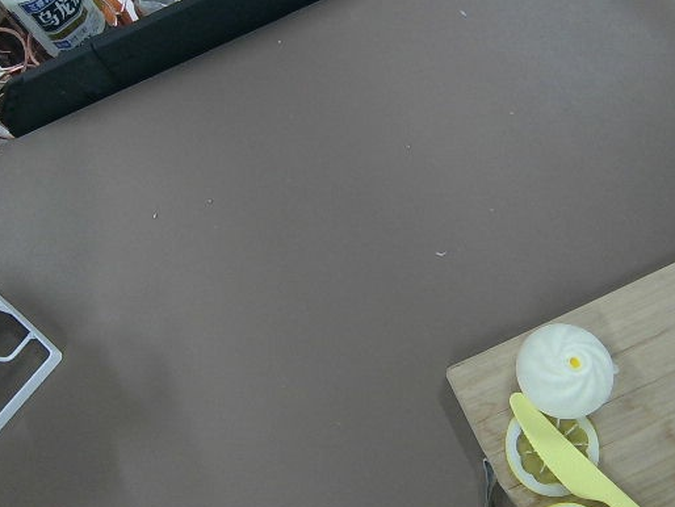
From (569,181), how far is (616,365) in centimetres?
14.3

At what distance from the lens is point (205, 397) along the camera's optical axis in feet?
1.47

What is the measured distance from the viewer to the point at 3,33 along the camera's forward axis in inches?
22.44

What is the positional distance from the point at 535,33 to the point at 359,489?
385mm

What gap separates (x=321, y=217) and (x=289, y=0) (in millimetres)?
204

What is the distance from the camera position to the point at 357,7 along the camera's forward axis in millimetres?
539

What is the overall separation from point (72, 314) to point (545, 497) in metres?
0.37

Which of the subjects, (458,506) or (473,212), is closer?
(458,506)

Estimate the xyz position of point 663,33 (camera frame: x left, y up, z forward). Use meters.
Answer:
(-0.265, 0.179, 0.489)

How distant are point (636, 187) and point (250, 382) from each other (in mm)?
320

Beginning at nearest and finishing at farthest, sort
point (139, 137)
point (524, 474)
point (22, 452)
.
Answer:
point (524, 474)
point (22, 452)
point (139, 137)

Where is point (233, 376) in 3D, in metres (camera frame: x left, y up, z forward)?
(0.076, -0.090, 0.449)

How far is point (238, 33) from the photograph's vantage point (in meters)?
0.55

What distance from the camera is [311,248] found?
47.2cm

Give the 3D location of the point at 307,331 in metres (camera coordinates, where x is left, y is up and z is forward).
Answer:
(0.022, -0.058, 0.451)

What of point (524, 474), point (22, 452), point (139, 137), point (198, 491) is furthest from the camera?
point (139, 137)

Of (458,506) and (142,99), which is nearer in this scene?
(458,506)

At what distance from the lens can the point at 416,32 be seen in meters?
0.52

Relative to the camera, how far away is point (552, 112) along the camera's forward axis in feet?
1.58

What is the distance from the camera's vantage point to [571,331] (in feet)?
1.25

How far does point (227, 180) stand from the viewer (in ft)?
1.65

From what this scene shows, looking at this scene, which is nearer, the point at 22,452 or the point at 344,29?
the point at 22,452

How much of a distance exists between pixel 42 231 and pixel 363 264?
0.27 meters
